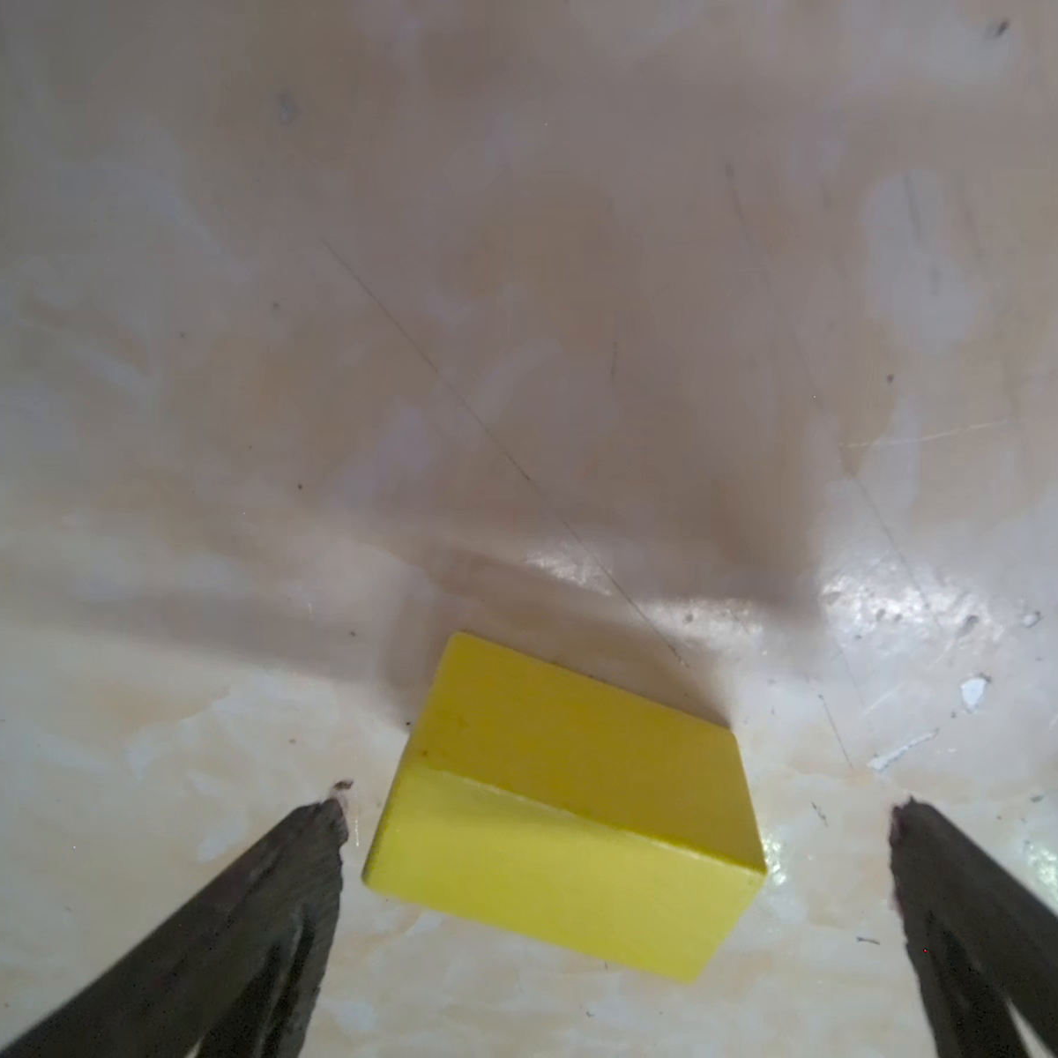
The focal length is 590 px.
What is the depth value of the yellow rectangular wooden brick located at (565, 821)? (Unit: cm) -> 8.7cm
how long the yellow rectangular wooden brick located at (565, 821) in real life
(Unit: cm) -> 5.8cm
